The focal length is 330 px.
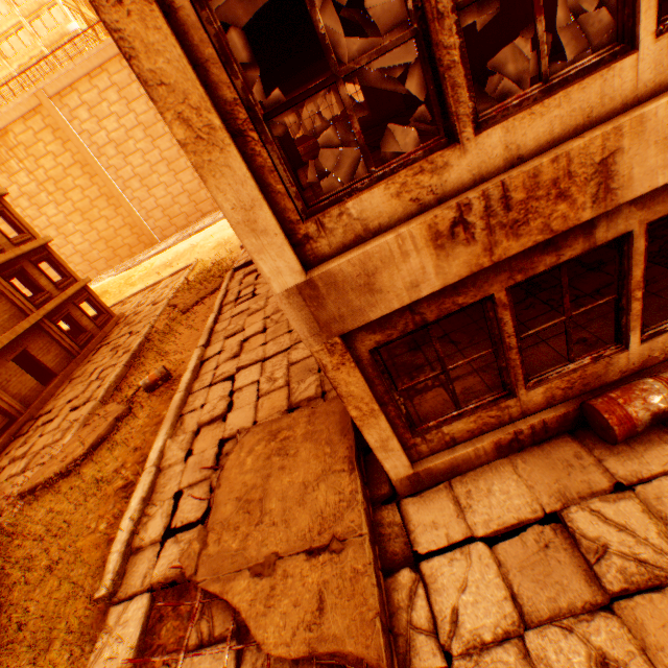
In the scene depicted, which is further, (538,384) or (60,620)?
(60,620)

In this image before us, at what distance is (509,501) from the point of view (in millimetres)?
3990

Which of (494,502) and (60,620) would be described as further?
(60,620)

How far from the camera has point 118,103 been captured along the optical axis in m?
37.3

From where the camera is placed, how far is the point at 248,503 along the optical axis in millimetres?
5066

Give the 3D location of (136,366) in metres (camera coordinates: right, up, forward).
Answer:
(-9.24, -1.54, 15.61)

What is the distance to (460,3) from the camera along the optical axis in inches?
88.5

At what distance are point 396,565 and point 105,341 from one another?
886 inches

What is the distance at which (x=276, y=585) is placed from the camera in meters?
3.97

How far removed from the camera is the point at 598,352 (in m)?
4.02

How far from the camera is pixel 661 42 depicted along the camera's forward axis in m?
2.43

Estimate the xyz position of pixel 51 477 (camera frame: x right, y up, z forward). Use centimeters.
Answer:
(-763, -388, 902)

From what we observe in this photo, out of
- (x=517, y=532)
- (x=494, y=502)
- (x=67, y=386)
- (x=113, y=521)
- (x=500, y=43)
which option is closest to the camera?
(x=517, y=532)

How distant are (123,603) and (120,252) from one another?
4996cm

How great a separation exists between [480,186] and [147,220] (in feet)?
164

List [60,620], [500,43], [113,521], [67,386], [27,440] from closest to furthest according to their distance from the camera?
[60,620]
[113,521]
[500,43]
[27,440]
[67,386]

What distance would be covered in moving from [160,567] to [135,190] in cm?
4772

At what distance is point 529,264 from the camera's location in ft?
10.6

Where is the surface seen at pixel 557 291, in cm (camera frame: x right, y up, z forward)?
(392, 74, 585)

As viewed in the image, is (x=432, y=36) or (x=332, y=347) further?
(x=332, y=347)

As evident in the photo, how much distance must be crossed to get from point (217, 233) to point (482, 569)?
32.0 meters

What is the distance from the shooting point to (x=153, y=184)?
4166cm

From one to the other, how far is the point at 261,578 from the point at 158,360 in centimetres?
1217
